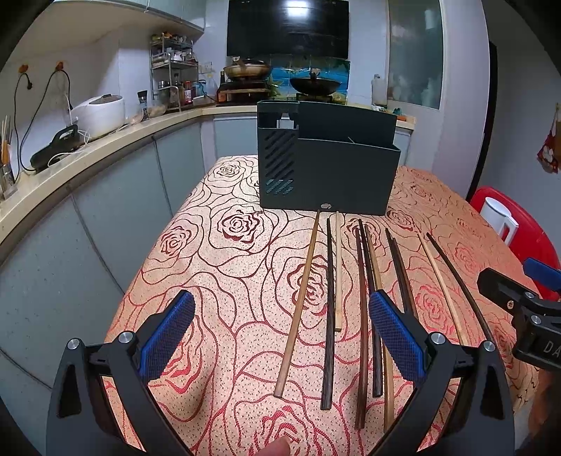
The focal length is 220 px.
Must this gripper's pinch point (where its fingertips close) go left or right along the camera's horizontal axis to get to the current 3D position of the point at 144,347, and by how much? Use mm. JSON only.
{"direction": "left", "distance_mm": 50}

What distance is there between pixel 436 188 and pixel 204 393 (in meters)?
0.630

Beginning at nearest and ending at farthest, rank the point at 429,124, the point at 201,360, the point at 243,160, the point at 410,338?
the point at 410,338 < the point at 201,360 < the point at 243,160 < the point at 429,124

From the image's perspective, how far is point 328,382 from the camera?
0.135 metres

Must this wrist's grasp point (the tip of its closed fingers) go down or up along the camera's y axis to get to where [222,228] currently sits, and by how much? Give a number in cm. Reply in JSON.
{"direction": "up", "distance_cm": 4.2}

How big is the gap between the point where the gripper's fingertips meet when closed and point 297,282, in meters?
0.096

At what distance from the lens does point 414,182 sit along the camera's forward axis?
18.43 inches

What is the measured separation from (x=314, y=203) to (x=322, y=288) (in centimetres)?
15.4

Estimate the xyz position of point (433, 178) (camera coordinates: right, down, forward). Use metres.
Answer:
(0.468, -0.166, 0.521)

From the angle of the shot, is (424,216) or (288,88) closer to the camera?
(424,216)

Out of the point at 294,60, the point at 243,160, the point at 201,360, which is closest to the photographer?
the point at 201,360

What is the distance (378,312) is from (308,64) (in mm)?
1710

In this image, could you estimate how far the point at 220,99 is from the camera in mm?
1341

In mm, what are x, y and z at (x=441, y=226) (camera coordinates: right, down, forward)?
(292, -11, 313)

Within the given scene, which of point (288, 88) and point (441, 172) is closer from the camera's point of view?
point (441, 172)

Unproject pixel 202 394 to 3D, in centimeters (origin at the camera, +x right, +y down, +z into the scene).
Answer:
(-6.0, 12.5, 12.4)

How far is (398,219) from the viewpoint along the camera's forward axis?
327mm

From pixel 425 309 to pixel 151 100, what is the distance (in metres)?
1.598

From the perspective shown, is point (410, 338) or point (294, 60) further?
point (294, 60)

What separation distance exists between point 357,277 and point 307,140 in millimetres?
185

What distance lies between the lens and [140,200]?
2.157ft

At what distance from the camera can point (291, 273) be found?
23.3 centimetres

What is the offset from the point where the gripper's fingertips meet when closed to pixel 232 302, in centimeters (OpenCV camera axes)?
(-4.6, 3.3, 7.0)

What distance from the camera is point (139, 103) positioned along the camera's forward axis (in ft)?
2.836

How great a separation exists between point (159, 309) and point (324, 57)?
174.3cm

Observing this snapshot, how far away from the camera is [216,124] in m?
1.059

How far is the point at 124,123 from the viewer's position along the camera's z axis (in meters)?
0.800
